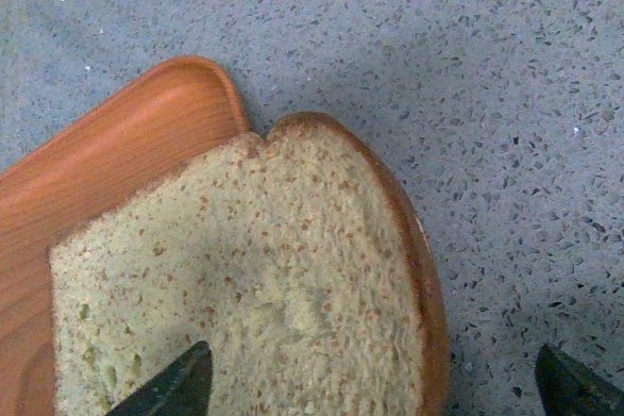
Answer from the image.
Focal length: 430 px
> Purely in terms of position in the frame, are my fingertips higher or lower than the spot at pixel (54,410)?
higher
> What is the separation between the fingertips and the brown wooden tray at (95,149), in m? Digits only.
0.171
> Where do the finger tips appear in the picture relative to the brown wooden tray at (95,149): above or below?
below
